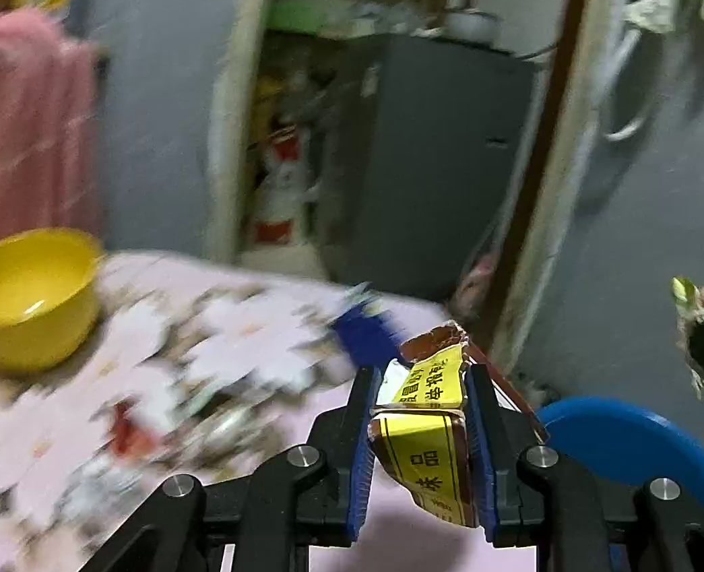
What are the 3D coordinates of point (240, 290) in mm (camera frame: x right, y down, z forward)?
(-100, 4, 359)

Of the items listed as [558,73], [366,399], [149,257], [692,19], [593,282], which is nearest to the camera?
[366,399]

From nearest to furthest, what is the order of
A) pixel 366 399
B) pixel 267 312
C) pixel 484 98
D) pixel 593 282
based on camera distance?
1. pixel 366 399
2. pixel 267 312
3. pixel 593 282
4. pixel 484 98

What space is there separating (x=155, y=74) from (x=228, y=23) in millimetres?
145

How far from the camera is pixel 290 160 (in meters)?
1.564

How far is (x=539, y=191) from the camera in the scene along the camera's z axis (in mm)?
884

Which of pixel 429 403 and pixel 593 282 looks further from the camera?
pixel 593 282

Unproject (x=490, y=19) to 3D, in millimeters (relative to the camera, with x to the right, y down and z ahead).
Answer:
(411, -852, 1066)

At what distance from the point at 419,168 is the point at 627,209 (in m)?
0.577

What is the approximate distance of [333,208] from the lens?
141.6 cm

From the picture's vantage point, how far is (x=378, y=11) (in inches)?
66.22

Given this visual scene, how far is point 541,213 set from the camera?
2.910 ft

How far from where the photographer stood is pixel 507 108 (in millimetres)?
1096

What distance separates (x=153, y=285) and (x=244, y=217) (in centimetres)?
134.7

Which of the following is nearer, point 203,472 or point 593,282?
point 203,472

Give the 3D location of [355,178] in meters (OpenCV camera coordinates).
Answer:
(0.006, -0.312, 1.187)

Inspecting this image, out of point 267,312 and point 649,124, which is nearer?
point 267,312

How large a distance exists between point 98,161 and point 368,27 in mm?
1591

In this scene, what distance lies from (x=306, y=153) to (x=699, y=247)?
4.576ft

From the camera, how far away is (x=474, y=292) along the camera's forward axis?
4.158ft

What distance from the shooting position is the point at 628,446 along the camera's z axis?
428 millimetres

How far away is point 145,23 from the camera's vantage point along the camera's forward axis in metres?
0.512

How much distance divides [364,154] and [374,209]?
0.158 meters
